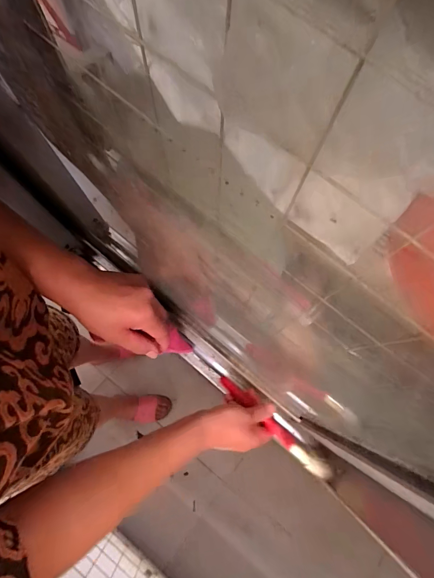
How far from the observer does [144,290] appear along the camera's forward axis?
35.7 cm

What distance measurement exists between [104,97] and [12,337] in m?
0.25

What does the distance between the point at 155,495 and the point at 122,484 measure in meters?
0.97

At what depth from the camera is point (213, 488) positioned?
3.695 ft

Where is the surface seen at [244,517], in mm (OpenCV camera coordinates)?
(100, 795, 1078)

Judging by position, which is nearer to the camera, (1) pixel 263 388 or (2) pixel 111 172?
(2) pixel 111 172

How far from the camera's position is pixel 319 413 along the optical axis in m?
0.45

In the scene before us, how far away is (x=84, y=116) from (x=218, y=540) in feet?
4.25

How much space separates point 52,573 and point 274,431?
0.923ft

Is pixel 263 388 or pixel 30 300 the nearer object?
pixel 30 300

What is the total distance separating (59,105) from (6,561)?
40.7 centimetres

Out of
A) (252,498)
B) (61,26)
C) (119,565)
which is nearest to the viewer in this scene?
(61,26)

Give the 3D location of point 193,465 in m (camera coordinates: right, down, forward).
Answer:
(-0.083, 0.648, 1.145)

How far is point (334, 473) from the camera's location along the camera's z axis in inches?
15.68

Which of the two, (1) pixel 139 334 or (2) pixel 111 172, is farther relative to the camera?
(2) pixel 111 172

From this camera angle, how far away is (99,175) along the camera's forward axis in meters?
0.41

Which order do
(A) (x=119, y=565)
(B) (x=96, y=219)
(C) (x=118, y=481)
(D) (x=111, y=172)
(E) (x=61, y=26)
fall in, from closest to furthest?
(E) (x=61, y=26), (C) (x=118, y=481), (D) (x=111, y=172), (B) (x=96, y=219), (A) (x=119, y=565)

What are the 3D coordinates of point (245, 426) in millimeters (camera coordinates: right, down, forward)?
(40, 185, 415)

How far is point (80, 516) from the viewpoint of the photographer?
30.4 cm

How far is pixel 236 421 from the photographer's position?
0.41 metres

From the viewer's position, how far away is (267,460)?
1.13 metres

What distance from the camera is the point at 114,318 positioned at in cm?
34.3

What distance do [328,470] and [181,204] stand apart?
41.7 cm
